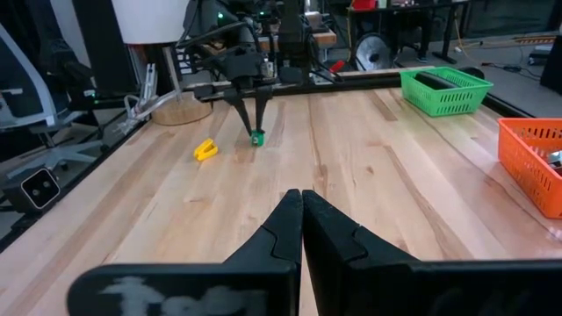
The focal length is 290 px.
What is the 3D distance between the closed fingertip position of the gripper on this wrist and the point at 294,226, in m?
0.035

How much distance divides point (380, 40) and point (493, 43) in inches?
86.05

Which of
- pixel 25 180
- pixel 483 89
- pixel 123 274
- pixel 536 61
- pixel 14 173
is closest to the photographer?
pixel 123 274

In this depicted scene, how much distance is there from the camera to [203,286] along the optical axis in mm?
34

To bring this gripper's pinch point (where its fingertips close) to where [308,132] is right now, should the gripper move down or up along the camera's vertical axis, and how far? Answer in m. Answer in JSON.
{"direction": "up", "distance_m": 0.065}

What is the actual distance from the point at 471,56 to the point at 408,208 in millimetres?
4314

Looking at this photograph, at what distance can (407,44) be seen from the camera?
152.74 inches

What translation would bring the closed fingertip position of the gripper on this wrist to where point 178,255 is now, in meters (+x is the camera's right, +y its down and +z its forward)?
(-0.116, 0.085, 0.190)

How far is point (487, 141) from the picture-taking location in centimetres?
44.7

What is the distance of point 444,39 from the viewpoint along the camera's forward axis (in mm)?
3858

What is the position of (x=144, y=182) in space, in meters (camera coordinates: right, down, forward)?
(-0.205, 0.039, 0.434)

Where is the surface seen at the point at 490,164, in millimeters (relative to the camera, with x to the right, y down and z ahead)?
(293, 11, 394)

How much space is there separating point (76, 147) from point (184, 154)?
8.813 feet

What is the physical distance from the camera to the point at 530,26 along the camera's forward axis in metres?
3.926

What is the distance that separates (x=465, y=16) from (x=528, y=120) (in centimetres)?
488.8

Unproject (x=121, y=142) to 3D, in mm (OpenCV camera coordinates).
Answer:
(-316, -28, 571)

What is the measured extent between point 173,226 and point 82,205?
0.156 m

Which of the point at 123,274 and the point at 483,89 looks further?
the point at 483,89

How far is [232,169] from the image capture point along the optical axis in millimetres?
443

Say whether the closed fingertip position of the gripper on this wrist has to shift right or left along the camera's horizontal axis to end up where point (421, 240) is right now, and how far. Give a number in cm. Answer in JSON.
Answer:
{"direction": "right", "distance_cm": 13.4}

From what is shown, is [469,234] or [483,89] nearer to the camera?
[469,234]

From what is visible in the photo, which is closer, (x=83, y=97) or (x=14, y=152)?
(x=83, y=97)

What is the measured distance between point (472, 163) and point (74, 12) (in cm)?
426.2

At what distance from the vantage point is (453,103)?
532mm

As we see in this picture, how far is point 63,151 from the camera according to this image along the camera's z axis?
251.3 cm

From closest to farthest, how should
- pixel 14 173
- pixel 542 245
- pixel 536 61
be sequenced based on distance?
pixel 542 245 → pixel 14 173 → pixel 536 61

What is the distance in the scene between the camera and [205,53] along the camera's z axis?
1.482ft
